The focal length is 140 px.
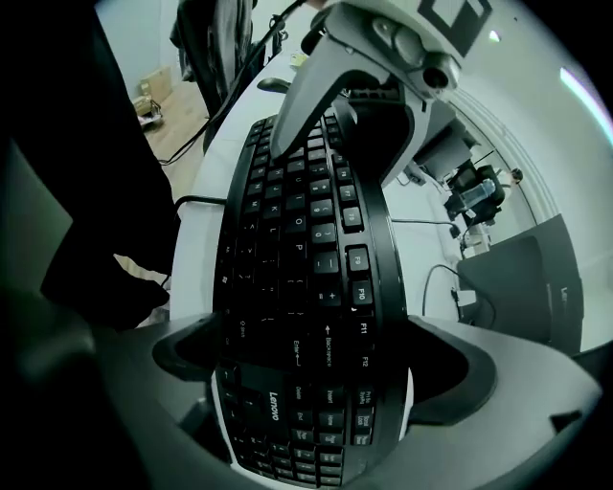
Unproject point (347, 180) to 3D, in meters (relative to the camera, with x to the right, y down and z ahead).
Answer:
(0.033, -0.054, 0.114)

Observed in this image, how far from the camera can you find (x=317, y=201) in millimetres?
115

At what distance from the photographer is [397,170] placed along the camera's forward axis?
0.125 meters

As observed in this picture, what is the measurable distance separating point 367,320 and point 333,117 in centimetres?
19.9

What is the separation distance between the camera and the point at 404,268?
229 millimetres

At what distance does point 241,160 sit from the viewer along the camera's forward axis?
0.453 feet

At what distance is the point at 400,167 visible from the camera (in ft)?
0.401

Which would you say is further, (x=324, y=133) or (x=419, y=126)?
(x=324, y=133)

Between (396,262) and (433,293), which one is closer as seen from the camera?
(396,262)

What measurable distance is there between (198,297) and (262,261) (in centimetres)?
7.7

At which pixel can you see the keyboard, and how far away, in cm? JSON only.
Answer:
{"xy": [307, 286], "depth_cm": 10.1}

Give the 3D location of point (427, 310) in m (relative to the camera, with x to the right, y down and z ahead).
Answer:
(0.235, 0.131, 0.221)

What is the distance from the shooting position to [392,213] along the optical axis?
26.8 centimetres

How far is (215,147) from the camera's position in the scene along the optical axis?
6.74 inches

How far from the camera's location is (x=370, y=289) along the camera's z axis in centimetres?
9.4

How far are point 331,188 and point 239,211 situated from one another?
8.5 centimetres

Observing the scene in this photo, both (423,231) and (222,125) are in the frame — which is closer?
(222,125)

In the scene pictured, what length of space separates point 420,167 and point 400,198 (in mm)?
351
